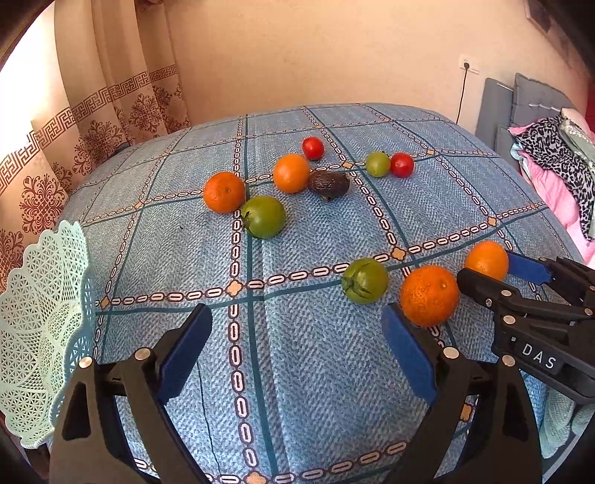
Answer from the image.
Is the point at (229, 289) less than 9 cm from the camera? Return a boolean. False
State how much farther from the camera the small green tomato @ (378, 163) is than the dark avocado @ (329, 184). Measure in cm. 2.9 cm
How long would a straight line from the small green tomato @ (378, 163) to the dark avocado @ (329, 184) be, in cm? 7.2 cm
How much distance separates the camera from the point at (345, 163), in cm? 24.7 cm
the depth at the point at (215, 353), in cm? 12.5 cm
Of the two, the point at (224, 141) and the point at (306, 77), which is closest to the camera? The point at (224, 141)
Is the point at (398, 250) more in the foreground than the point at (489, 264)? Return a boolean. False
